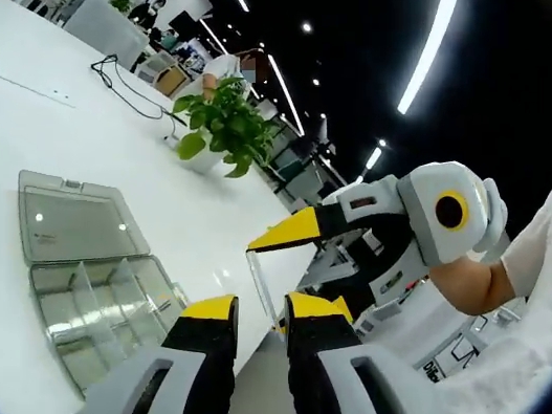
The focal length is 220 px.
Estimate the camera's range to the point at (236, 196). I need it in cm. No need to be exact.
About 88cm

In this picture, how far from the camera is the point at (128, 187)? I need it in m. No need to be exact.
About 0.33m

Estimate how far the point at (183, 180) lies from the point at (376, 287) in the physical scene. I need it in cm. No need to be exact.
About 54cm

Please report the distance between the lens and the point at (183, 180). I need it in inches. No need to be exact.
About 22in

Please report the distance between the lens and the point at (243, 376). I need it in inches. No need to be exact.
About 10in

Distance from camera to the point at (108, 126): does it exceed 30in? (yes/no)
No

